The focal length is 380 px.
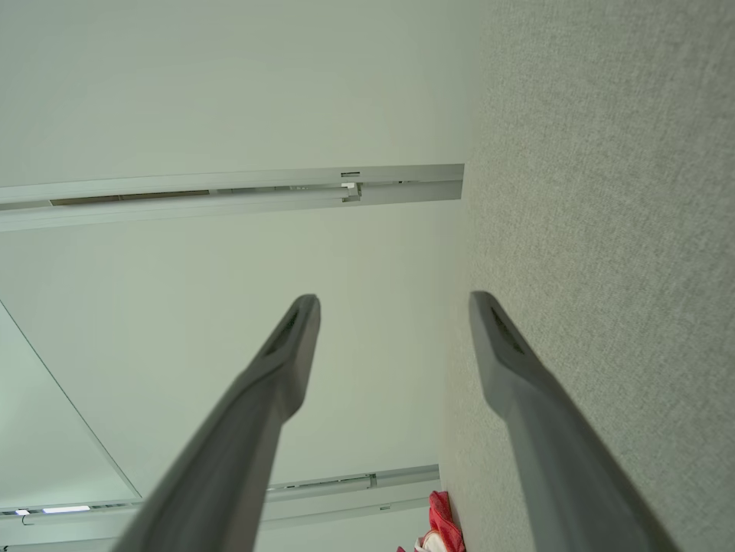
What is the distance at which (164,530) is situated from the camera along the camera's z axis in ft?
0.180

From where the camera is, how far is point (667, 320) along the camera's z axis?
15.0 cm

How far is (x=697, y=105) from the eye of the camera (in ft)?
0.417

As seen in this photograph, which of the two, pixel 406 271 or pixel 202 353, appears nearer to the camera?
pixel 406 271

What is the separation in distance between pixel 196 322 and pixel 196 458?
0.912m

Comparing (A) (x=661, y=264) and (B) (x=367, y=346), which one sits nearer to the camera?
(A) (x=661, y=264)

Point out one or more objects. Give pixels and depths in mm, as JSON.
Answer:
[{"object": "garment", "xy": [441, 525], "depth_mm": 531}]

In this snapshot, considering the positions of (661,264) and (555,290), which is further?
(555,290)

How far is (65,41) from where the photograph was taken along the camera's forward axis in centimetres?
57.3

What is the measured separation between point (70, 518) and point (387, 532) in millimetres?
1121

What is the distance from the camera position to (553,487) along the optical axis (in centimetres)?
6.1

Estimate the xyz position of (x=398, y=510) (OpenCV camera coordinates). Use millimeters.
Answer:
(102, 747, 1199)

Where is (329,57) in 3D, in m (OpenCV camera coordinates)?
(-0.059, -0.348, 0.603)

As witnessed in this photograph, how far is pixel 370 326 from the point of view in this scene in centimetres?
93.1

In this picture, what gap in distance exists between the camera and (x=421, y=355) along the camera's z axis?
3.269ft

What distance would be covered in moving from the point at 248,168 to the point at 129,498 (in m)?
1.276

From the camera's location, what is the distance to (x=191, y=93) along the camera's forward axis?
623 millimetres

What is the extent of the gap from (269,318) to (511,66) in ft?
2.487
